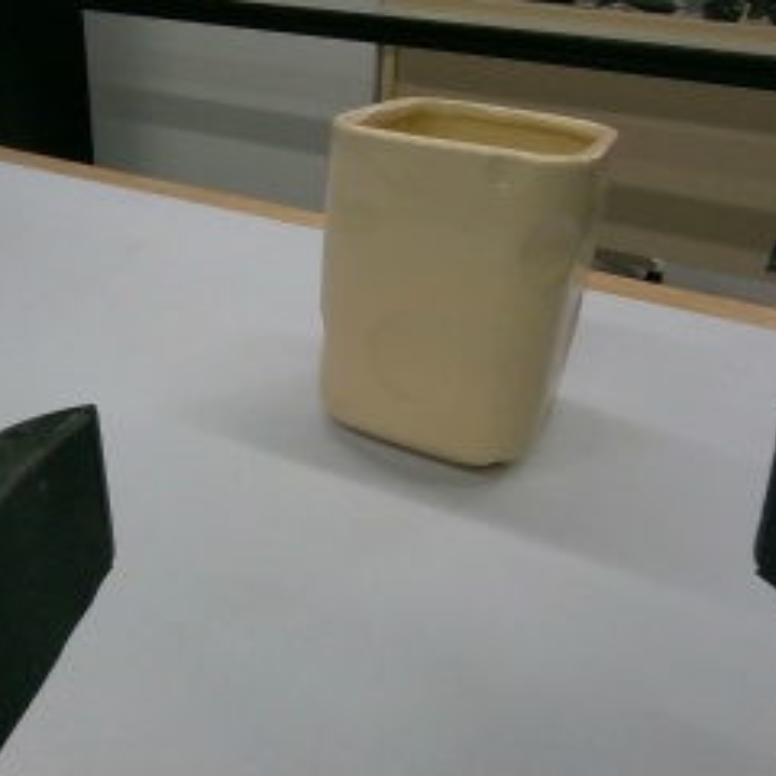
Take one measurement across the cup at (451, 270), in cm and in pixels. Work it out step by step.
Physical size ≈ 13.1 cm
Edges: (421, 450), (479, 106)
Size in pixels = √((479 − 421)² + (450 − 106)²) = 349 px
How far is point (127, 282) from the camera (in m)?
0.37
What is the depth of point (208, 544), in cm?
20.8
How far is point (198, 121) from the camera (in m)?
1.64
